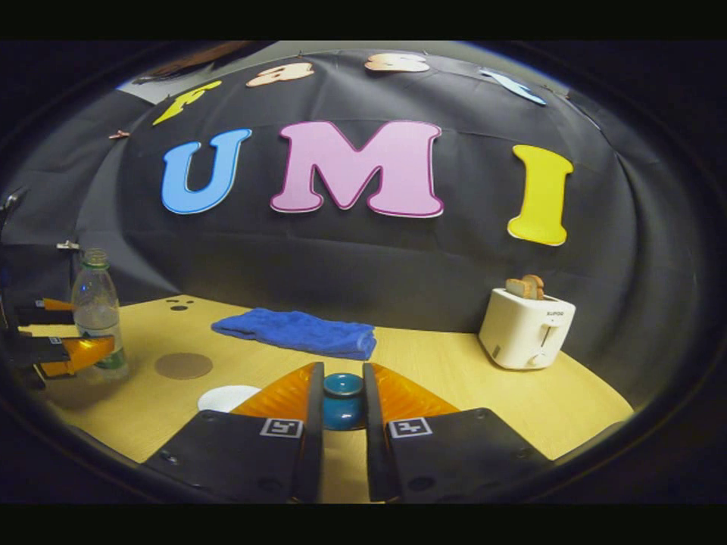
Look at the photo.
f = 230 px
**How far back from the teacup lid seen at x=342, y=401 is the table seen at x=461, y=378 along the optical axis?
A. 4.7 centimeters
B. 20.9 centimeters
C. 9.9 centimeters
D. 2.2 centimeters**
B

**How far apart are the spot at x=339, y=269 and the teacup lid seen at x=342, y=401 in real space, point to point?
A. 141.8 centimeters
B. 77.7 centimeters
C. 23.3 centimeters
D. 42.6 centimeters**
D

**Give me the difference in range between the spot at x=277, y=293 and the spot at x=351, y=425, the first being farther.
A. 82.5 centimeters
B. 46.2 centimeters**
B

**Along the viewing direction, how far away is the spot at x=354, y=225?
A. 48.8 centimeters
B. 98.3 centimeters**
A

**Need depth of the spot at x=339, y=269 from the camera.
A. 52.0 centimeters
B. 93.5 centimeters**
A

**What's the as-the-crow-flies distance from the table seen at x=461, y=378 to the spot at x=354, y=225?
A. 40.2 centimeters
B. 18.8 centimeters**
A

